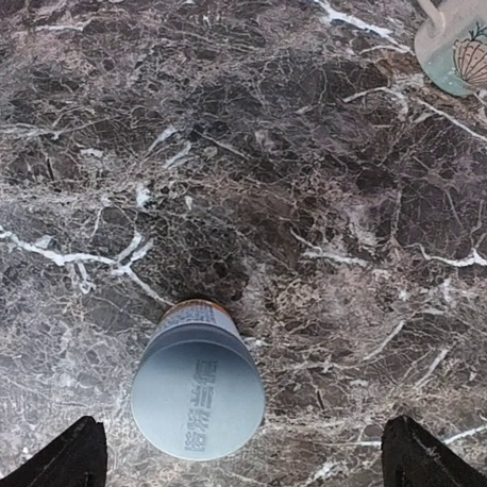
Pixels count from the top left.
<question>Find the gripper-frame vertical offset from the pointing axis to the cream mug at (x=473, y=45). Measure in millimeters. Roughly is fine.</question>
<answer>138 mm up.</answer>
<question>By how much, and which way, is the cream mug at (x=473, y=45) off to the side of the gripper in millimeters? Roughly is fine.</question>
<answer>159 mm to the right.</answer>
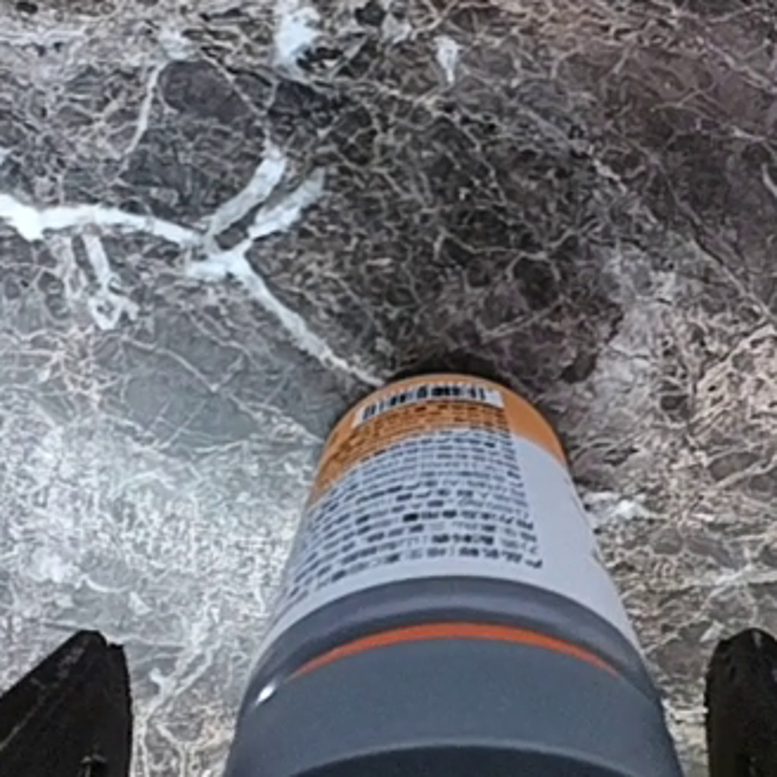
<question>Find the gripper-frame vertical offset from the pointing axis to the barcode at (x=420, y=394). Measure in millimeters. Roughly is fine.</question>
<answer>3 mm up.</answer>
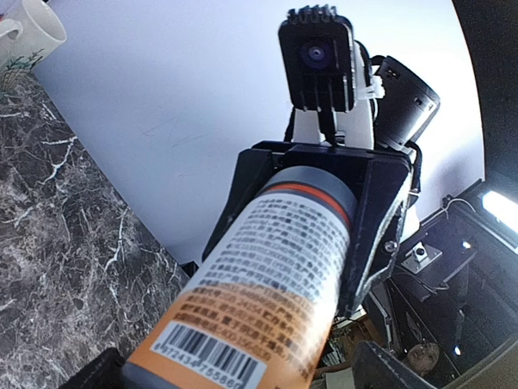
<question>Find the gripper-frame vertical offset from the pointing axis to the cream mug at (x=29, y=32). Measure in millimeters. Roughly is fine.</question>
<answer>174 mm up.</answer>
